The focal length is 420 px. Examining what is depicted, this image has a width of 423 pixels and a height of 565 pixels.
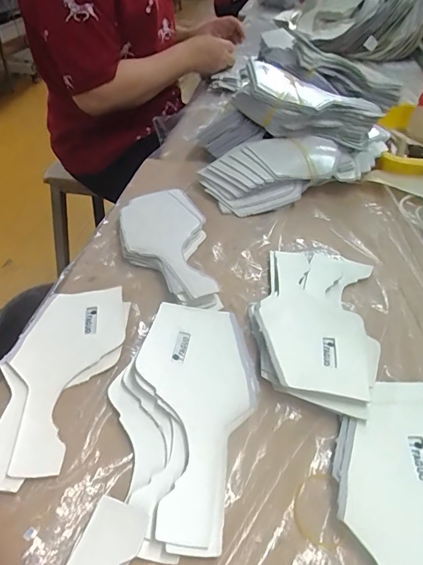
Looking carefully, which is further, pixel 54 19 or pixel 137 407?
pixel 54 19

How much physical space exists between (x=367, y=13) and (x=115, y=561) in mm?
930

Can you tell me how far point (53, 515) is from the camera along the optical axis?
0.274 metres

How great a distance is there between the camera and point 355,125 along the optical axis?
566 millimetres

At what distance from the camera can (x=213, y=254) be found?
49.0 centimetres

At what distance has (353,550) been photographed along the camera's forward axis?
0.269m

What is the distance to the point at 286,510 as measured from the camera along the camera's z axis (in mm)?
290

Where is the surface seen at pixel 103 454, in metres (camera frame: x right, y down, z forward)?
(-0.080, 0.127, 0.310)

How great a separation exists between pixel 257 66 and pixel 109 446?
1.785 ft

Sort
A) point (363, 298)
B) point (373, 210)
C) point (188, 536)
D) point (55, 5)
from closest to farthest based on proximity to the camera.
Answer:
1. point (188, 536)
2. point (363, 298)
3. point (373, 210)
4. point (55, 5)

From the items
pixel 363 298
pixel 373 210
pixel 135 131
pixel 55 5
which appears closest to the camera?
pixel 363 298

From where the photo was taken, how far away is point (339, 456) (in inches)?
12.08

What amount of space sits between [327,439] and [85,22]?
77.0 centimetres

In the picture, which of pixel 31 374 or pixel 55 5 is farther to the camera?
pixel 55 5

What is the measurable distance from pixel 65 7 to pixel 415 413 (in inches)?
32.11

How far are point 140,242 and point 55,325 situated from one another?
0.131 meters

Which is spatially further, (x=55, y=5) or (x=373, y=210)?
(x=55, y=5)

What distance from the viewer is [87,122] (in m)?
0.826

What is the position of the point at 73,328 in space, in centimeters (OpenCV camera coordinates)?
(-13.1, 4.3, 39.6)

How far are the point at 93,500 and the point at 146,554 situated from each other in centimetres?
5.2

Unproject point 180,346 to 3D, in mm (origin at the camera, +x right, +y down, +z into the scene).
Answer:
(-27, 56, 369)

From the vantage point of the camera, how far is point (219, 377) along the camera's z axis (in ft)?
1.158

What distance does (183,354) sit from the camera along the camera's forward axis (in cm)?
36.5
